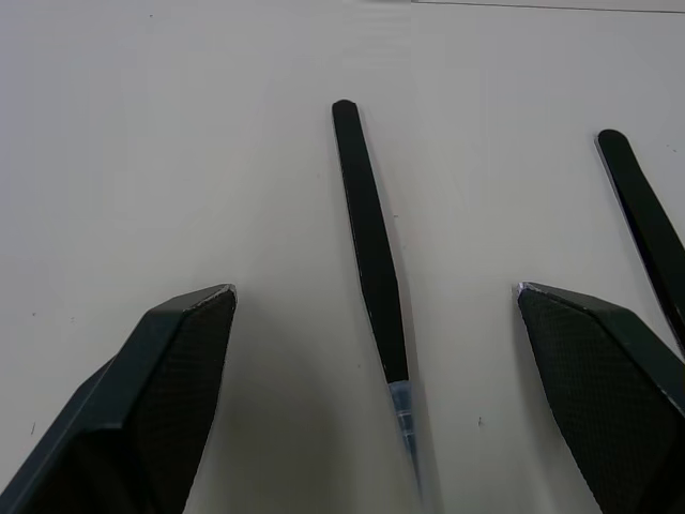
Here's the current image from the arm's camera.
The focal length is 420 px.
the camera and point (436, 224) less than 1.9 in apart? no
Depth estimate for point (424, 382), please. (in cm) 9.3 cm
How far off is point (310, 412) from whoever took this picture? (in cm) 9.0 cm
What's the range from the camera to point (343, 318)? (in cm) 10.0 cm
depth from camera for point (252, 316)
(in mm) 101 mm
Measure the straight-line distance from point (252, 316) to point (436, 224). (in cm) 5.3 cm
